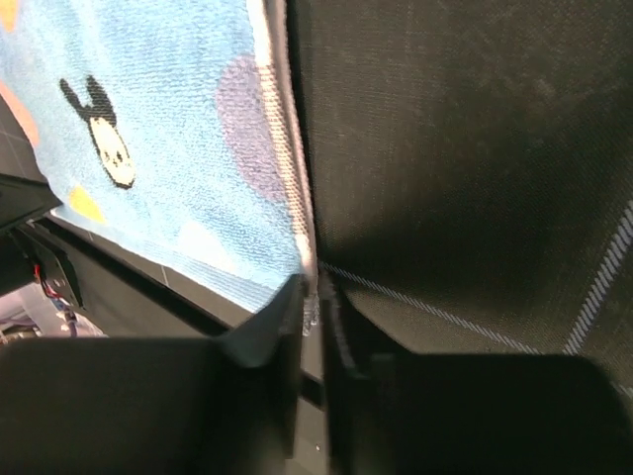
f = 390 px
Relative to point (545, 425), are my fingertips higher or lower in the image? higher
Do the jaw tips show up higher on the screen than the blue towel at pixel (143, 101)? no
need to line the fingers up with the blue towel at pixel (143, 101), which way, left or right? left
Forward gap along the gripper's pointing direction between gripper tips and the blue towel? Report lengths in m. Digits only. 0.06
